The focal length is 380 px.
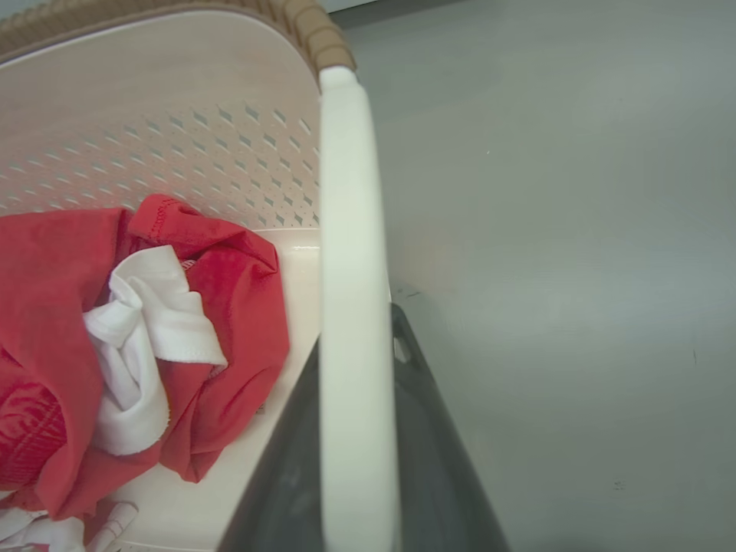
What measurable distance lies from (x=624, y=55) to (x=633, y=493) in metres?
0.374

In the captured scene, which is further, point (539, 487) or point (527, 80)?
point (527, 80)

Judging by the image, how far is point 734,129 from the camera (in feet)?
1.017

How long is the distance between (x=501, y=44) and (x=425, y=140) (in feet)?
0.443

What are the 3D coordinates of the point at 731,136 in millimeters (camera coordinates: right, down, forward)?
(306, -118, 309)

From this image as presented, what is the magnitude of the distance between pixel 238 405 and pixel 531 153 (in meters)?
0.296

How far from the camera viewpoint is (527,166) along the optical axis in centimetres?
31.7

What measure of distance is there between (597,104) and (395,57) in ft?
0.661

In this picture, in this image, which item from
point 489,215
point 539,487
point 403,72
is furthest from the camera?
point 403,72

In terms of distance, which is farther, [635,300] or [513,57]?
[513,57]

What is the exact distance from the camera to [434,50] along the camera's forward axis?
15.84 inches

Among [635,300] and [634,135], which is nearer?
[635,300]

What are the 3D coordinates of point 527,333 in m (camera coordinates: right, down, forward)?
(0.110, 0.040, 0.256)

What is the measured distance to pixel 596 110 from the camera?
342 mm

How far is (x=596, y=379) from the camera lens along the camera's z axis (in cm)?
22.5

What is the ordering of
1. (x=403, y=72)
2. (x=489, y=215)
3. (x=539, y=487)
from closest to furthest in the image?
(x=539, y=487) < (x=489, y=215) < (x=403, y=72)

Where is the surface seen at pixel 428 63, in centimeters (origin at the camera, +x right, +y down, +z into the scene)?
(6.1, -21.4, 39.7)

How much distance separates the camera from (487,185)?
12.44 inches

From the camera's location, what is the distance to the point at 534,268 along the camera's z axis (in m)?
0.275

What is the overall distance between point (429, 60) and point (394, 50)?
1.58 inches

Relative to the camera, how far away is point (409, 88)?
1.287 ft

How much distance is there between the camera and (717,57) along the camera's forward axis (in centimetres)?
32.8

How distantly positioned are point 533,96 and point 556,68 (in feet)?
0.135
